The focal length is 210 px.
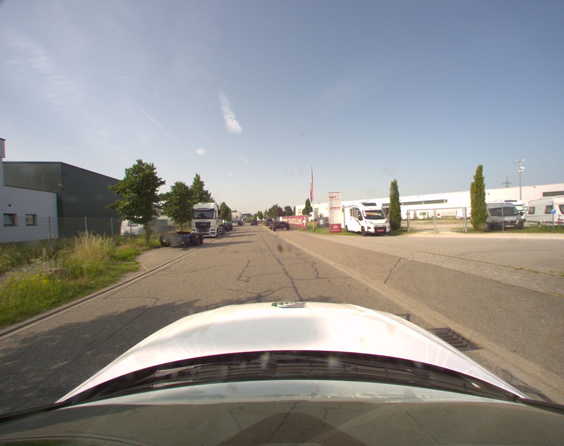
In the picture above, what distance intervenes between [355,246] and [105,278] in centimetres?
1014

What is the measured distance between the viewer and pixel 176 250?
506 inches

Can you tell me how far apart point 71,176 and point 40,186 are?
9.12 ft

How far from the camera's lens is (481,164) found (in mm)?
16631

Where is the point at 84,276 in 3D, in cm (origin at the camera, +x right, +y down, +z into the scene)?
(-551, 148, 577)

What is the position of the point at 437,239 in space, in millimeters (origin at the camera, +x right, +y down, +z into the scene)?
(9014, 1031, 12591)

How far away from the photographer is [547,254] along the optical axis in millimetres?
6959

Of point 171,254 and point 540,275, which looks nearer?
point 540,275

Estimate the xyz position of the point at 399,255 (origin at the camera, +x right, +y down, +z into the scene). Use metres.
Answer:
(4.28, 1.27, 7.96)

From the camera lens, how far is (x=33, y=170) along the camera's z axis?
904 inches

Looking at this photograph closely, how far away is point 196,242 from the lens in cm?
1507

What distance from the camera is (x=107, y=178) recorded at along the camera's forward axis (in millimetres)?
30900

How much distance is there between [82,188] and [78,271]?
92.5 feet

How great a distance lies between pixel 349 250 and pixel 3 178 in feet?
96.0

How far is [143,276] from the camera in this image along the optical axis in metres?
6.75

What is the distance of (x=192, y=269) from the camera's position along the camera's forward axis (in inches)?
289

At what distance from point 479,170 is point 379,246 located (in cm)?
1304

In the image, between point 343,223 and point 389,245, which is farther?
point 343,223

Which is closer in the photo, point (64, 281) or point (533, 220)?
point (64, 281)

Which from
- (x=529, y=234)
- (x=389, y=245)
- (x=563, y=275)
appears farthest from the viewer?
(x=529, y=234)

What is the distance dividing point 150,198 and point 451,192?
81.5m

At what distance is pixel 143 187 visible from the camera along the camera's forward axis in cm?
1399

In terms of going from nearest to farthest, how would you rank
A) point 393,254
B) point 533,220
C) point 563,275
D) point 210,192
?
1. point 563,275
2. point 393,254
3. point 533,220
4. point 210,192
